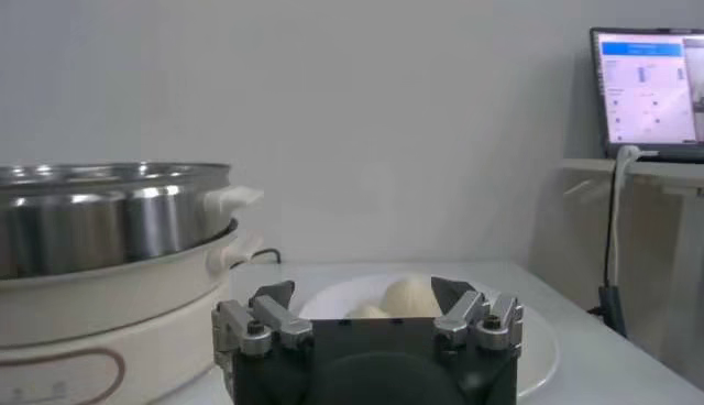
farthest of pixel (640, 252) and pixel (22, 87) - Pixel (640, 252)
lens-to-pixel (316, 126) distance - 73 centimeters
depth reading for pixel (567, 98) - 77 centimeters
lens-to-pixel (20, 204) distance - 25 centimeters
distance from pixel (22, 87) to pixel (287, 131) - 49 centimeters
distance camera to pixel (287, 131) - 72 centimeters
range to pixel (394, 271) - 72 centimeters
